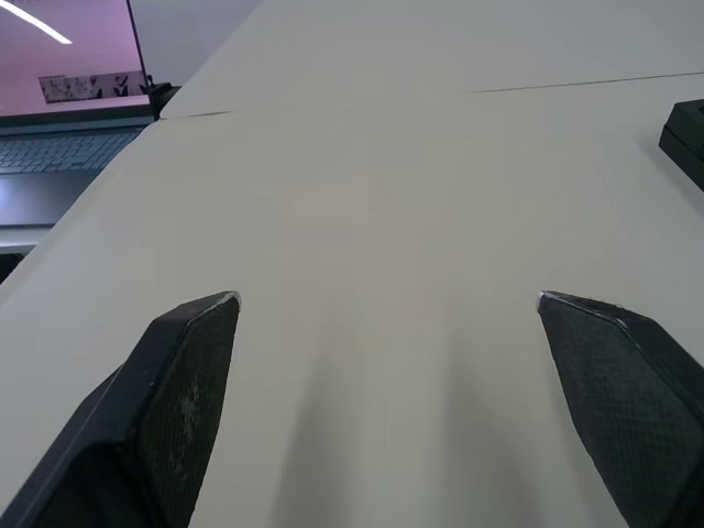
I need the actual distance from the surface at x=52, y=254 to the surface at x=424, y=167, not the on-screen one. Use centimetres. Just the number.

20

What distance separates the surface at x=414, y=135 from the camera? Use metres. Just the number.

0.25

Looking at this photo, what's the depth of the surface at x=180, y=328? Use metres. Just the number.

0.07

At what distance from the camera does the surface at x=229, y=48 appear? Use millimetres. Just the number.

438

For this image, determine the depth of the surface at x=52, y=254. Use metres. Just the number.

0.23

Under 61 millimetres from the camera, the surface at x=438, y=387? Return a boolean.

false

